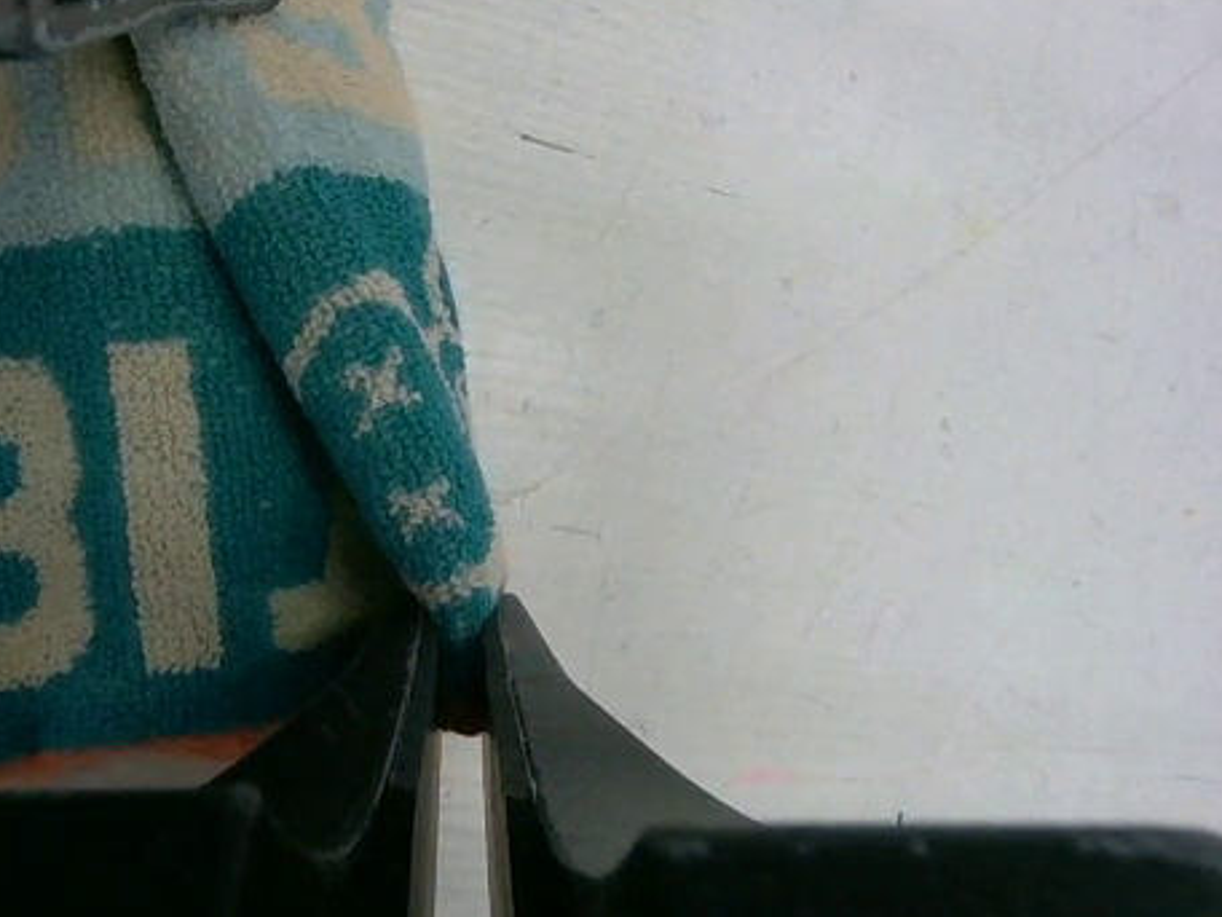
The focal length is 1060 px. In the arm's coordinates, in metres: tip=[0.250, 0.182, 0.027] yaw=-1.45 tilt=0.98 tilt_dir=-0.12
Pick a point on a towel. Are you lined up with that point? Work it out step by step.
Towel: at (30, 395)
Spot straight below the gripper: (462, 620)
Offset right in the picture ≈ -0.058 m
Offset up in the picture ≈ 0.029 m
Picture right, in the arm's axes = (cos(yaw), sin(yaw)) = (cos(-1.45), sin(-1.45)) = (0.121, -0.993)
Picture up, in the arm's axes = (-sin(yaw), cos(yaw)) = (0.993, 0.121)
Move = offset right × picture right + offset up × picture up = -0.058 × (0.121, -0.993) + 0.029 × (0.993, 0.121) = (0.022, 0.061) m
Target = tip + move = (0.250, 0.182) + (0.022, 0.061) = (0.272, 0.243) m
Distance to move = √(0.022² + 0.061²) = 0.065 m
Lined up (within 0.02 m)? 0.065 ≥ 0.02, so no
